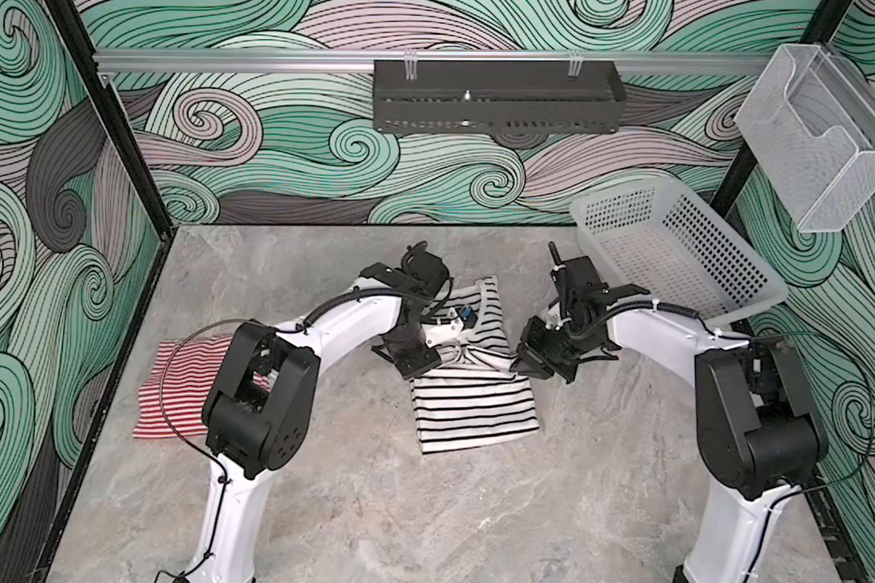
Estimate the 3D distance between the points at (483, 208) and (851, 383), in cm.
70.9
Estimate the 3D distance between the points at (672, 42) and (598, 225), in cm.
37.2
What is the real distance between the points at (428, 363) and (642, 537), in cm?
39.7
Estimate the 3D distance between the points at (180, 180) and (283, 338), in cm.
75.5
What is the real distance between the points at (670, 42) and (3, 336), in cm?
111.9
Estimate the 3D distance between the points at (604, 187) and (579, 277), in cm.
46.9
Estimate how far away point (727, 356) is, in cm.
53.1
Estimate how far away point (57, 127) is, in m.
0.91
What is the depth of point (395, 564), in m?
0.81
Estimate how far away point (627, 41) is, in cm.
96.1
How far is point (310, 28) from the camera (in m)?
0.95
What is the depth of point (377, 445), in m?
0.92
